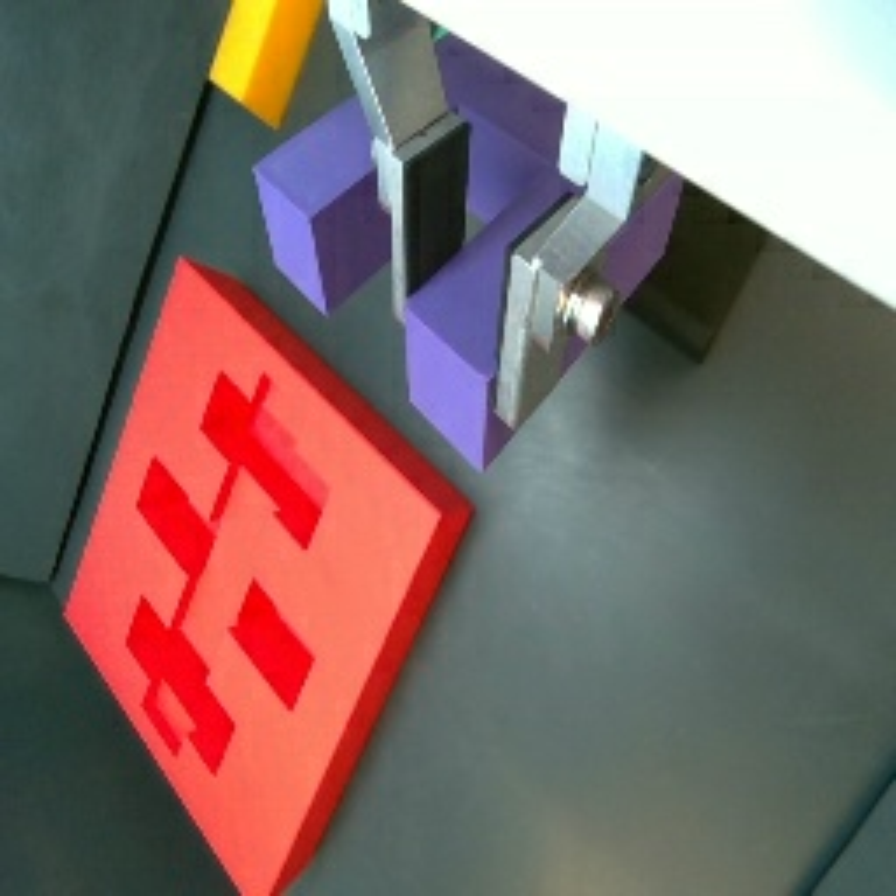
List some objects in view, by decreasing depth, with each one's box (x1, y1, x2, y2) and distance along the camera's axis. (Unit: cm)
1. yellow block: [210, 0, 322, 126]; 36.6 cm
2. red board with slots: [66, 262, 472, 896]; 33.8 cm

